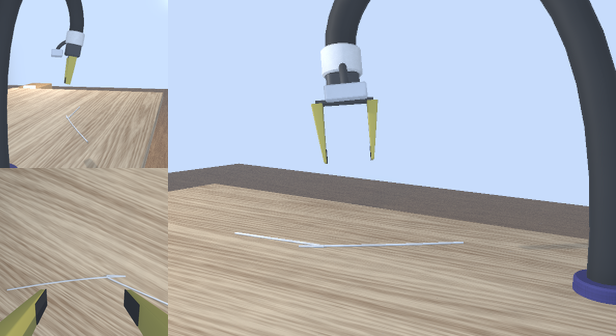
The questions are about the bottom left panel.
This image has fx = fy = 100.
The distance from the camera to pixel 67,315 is 243 millimetres.
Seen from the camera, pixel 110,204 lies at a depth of 267 millimetres.
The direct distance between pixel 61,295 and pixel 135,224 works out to 249 millimetres.
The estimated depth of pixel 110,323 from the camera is 235 millimetres.
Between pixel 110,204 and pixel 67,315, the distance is 296 millimetres.
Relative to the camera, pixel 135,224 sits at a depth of 256 millimetres.
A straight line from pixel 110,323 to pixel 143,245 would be 195 millimetres long.
